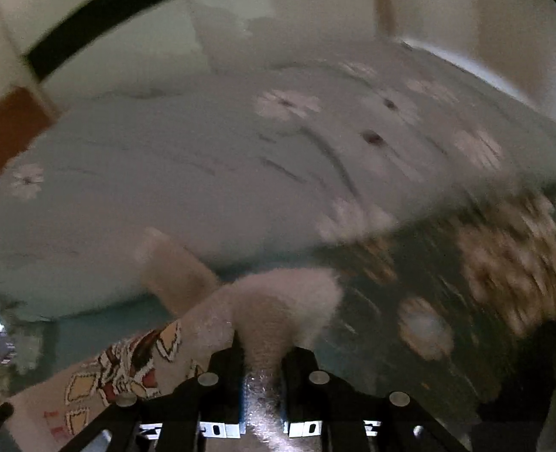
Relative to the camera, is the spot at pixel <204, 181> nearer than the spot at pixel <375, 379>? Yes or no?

No.

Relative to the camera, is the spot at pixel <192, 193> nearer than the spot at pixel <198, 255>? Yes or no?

No.

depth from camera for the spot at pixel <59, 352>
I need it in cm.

About 34.3 cm.

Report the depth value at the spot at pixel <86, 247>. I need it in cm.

About 42.5 cm.

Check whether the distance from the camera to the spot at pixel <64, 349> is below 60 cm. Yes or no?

Yes.

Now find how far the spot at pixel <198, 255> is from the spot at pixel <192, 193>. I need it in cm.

About 12.5 cm.

